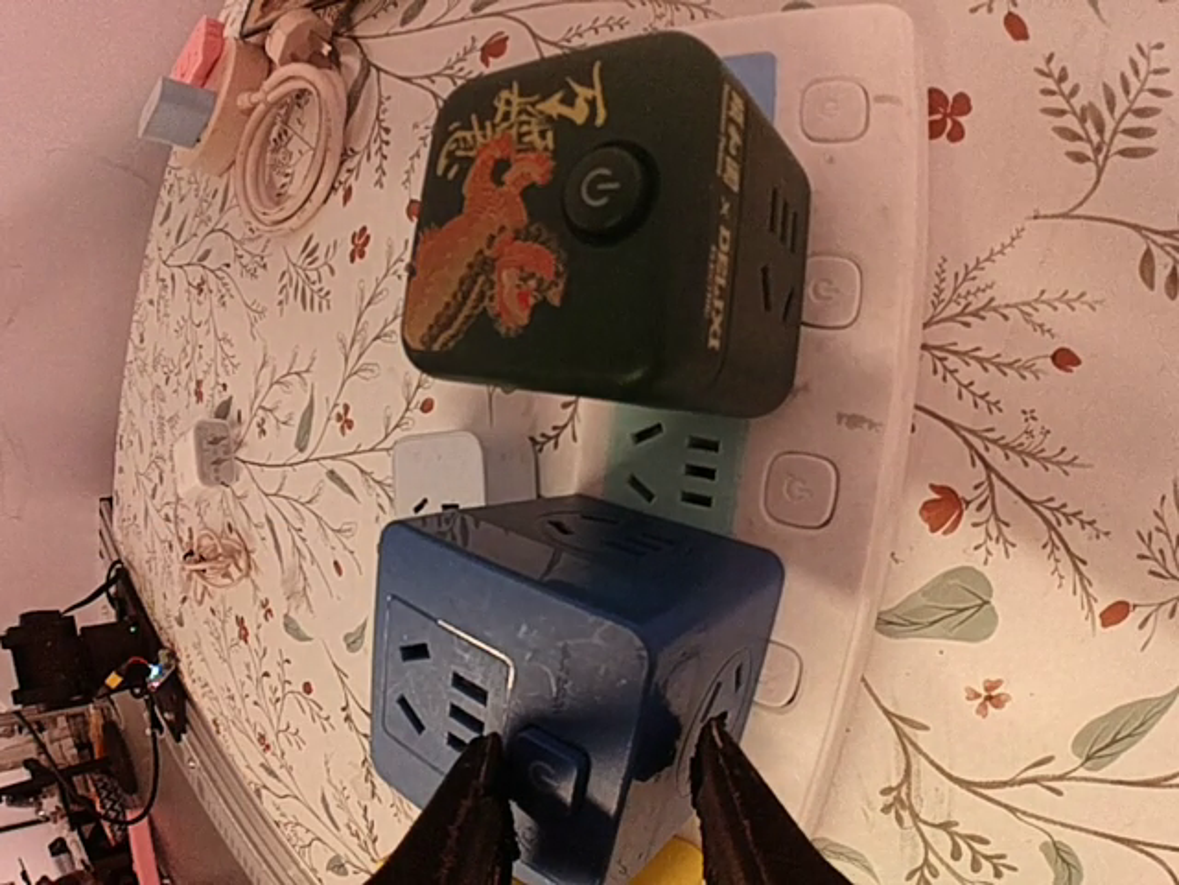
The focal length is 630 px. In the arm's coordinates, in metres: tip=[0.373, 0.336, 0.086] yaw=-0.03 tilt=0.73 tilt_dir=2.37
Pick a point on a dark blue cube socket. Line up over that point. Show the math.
Dark blue cube socket: at (583, 627)
Where the gripper would land: (601, 761)
Offset right in the picture ≈ 0.003 m
Offset up in the picture ≈ 0.026 m
Picture right, in the arm's axes = (cos(yaw), sin(yaw)) = (cos(-0.03), sin(-0.03)) = (1.000, -0.030)
Picture up, in the arm's axes = (-sin(yaw), cos(yaw)) = (0.030, 1.000)
Move = offset right * picture right + offset up * picture up = 0.003 * (1.000, -0.030) + 0.026 * (0.030, 1.000) = (0.004, 0.026) m
New position = tip + move = (0.373, 0.336) + (0.004, 0.026) = (0.377, 0.362) m
Length of the move = sqrt(0.004^2 + 0.026^2) = 0.026 m
Already lined up (within 0.02 m)? 0.026 >= 0.02, so no
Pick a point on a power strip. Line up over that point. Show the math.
Power strip: at (804, 480)
Where the gripper would land: (601, 761)
Offset right in the picture ≈ 0.020 m
Offset up in the picture ≈ 0.044 m
Picture right, in the arm's axes = (cos(yaw), sin(yaw)) = (cos(-0.03), sin(-0.03)) = (1.000, -0.030)
Picture up, in the arm's axes = (-sin(yaw), cos(yaw)) = (0.030, 1.000)
Move = offset right * picture right + offset up * picture up = 0.020 * (1.000, -0.030) + 0.044 * (0.030, 1.000) = (0.021, 0.043) m
New position = tip + move = (0.373, 0.336) + (0.021, 0.043) = (0.394, 0.379) m
Length of the move = sqrt(0.021^2 + 0.043^2) = 0.048 m
Already lined up (within 0.02 m)? 0.048 >= 0.02, so no
